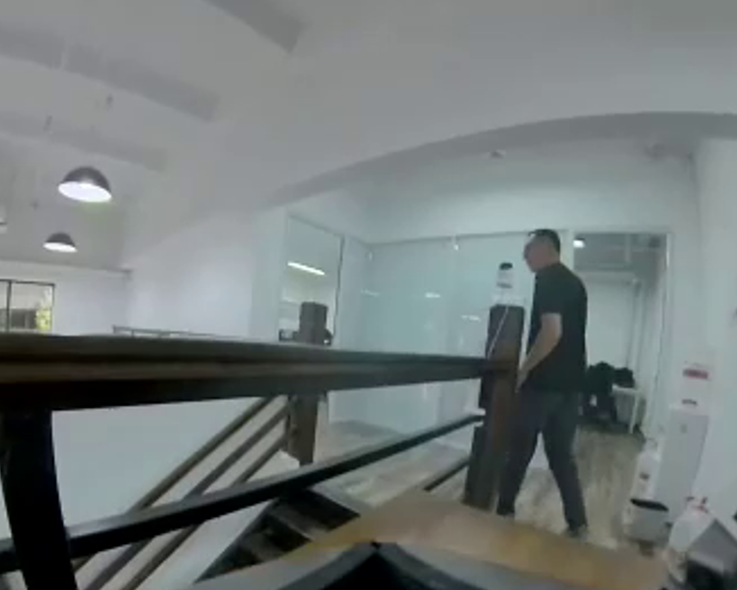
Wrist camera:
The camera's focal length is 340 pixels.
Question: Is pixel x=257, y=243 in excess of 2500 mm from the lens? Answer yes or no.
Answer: yes

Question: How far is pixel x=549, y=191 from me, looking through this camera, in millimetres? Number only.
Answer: 3330

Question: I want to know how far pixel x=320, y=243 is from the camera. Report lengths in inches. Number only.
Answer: 162.1

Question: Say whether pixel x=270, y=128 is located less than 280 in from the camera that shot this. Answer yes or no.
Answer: yes

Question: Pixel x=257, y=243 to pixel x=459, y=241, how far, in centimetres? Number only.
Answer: 217.9

